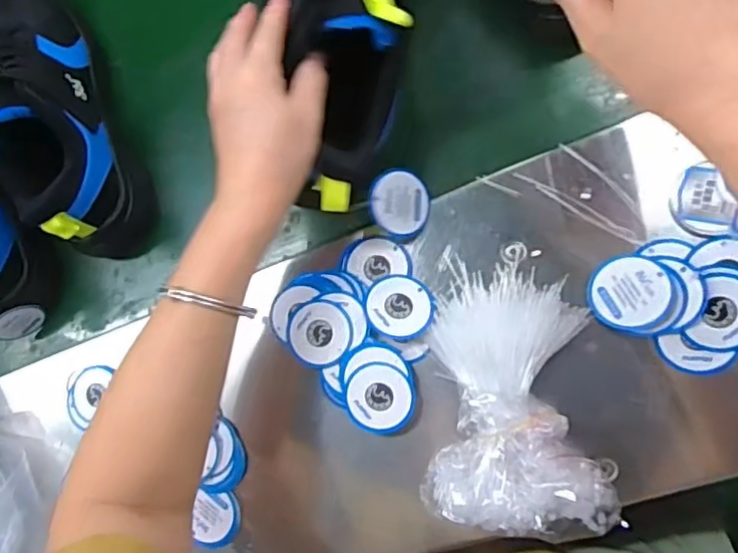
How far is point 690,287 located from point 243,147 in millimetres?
294

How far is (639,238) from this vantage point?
444 mm

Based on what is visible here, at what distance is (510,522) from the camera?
397mm

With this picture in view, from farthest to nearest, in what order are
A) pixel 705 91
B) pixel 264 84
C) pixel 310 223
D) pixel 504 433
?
pixel 310 223
pixel 504 433
pixel 264 84
pixel 705 91

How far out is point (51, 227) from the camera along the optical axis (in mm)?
434

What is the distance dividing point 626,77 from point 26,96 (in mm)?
411

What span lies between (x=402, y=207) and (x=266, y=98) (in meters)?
0.13

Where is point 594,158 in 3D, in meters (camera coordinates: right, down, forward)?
(0.151, -0.081, 0.451)

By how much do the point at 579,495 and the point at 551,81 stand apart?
287mm

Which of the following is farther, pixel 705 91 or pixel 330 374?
pixel 330 374

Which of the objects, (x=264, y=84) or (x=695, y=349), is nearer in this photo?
(x=264, y=84)

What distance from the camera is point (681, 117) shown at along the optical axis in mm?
298

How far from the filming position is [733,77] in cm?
28.0

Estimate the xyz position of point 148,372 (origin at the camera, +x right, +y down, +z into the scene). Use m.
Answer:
(-0.133, 0.058, 0.355)

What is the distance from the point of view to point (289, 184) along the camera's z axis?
0.37 m

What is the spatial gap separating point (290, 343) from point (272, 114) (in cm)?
17.2

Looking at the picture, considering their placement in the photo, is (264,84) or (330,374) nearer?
(264,84)

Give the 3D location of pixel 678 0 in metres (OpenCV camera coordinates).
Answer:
(0.126, -0.115, 0.281)

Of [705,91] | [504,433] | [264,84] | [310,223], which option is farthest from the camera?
[310,223]

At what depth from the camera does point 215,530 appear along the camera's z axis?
1.514 ft

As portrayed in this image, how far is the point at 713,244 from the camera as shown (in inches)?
16.94

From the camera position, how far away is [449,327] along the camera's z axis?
436mm

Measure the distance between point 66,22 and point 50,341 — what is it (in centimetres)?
29.4
